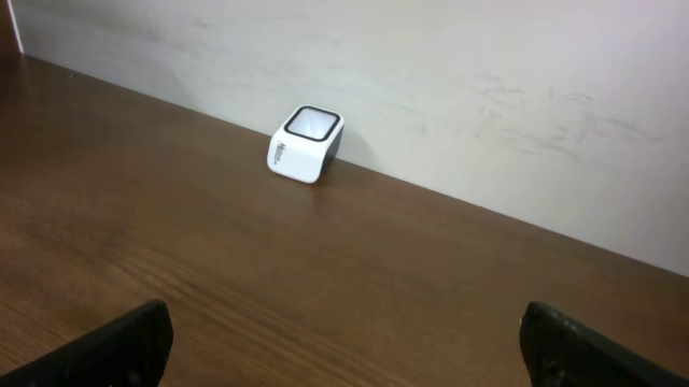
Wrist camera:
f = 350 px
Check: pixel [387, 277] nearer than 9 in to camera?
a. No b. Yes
a. No
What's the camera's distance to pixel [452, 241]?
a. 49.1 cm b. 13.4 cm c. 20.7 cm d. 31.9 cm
a. 49.1 cm
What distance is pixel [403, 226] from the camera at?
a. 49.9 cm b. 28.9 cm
a. 49.9 cm
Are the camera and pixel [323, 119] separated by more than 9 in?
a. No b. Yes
b. Yes
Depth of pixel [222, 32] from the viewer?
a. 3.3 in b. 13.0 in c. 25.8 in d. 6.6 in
c. 25.8 in
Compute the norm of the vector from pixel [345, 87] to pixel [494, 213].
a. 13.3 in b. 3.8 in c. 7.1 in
a. 13.3 in
